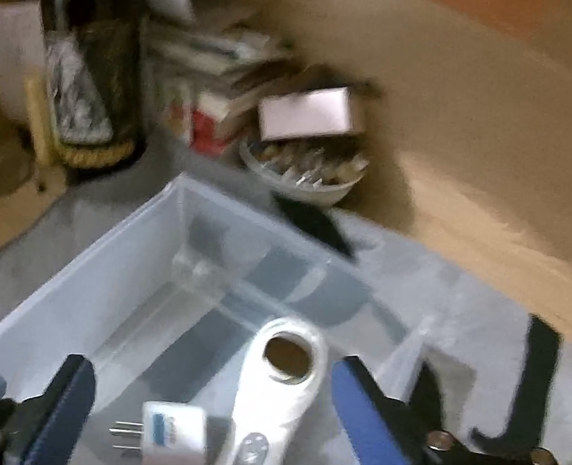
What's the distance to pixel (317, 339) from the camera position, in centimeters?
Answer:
20.0
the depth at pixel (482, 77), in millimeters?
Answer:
274
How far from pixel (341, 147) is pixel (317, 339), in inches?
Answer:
7.3
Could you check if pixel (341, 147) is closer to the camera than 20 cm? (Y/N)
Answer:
N.
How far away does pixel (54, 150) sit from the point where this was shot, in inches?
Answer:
13.0
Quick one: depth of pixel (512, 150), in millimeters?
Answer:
291
